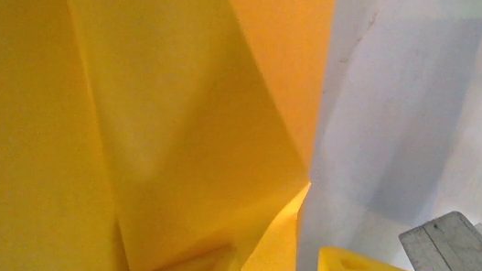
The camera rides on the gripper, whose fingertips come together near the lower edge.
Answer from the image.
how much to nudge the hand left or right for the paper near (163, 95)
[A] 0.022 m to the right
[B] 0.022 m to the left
[B]
